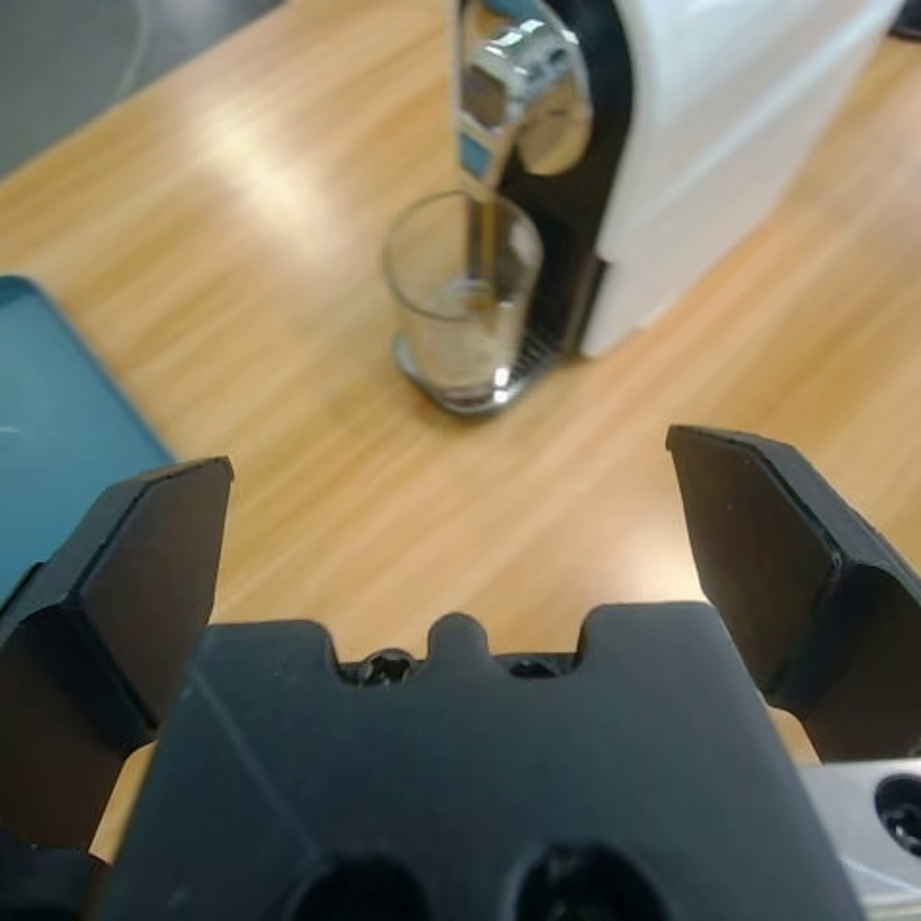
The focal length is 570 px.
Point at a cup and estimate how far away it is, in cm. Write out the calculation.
Location: (463, 258)
Opposite edges: (386, 277), (526, 312)
Span in the image = sqrt((526 - 386)^2 + (312 - 277)^2) = 144 px
True span: about 6.9 cm
Distance = focal length * true span / span in the image = 570 * 6.9 / 144 = 27.3 cm
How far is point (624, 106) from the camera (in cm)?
19.6
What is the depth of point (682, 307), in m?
0.372
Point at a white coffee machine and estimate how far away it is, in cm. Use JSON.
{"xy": [649, 125], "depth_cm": 19.4}
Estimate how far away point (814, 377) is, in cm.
35.4
